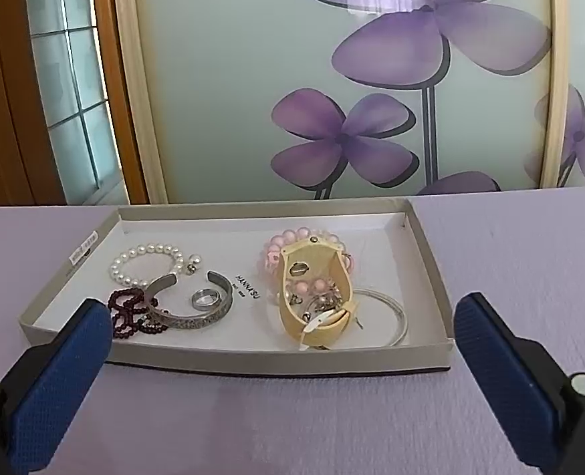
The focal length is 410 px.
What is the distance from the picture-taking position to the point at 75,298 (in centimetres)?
30.8

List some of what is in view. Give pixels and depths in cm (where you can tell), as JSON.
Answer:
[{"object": "pink bead bracelet", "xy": [278, 247]}, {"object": "silver cuff", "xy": [191, 314], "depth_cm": 29.7}, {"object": "shallow grey tray", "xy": [230, 359], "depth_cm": 23.4}, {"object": "small tan box", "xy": [313, 295], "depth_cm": 30.4}, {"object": "white pearl bracelet", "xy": [143, 263]}, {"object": "dark red bead string", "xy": [130, 311]}]

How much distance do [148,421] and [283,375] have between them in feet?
0.28

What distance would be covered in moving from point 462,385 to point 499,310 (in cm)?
7.7

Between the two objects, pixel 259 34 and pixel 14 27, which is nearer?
pixel 259 34

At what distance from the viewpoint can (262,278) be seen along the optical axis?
0.33 metres

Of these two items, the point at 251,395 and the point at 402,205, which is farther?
the point at 402,205

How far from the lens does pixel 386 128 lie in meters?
0.73

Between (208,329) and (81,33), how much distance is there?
8.298 ft

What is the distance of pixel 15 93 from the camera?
1.41m

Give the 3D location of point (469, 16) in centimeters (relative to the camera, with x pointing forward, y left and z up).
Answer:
(60.8, -32.0, 38.2)

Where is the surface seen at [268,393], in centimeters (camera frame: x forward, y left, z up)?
(23.4, 1.4, -9.3)

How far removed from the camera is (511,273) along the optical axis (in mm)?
304

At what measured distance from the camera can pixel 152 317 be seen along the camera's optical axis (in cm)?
29.0

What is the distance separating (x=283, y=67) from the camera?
2.257 ft

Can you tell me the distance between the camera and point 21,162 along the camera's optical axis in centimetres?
150.9

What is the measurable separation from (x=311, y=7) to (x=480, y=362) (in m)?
0.68

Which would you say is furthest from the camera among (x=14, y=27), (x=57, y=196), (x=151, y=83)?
(x=57, y=196)
